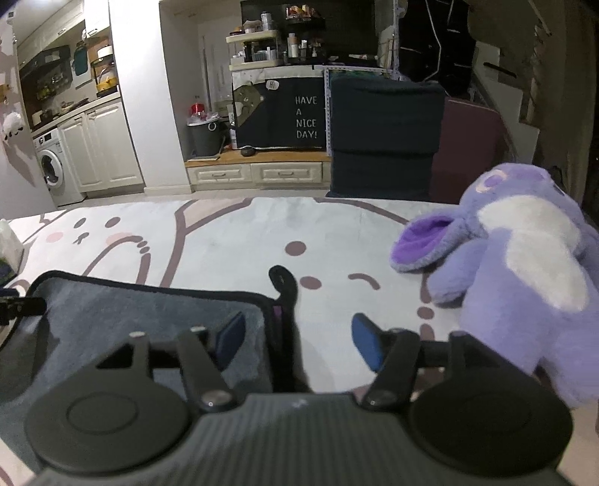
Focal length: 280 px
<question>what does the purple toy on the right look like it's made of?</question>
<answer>soft plush fabric</answer>
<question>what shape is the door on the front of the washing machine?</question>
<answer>The washing machine door is round.</answer>
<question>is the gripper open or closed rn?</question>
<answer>open, fingers spread apart</answer>
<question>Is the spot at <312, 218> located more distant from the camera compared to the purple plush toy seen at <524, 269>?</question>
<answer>Yes</answer>
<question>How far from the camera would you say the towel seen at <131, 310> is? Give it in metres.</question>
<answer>The towel seen at <131, 310> appears at a camera distance of 0.194 m.</answer>
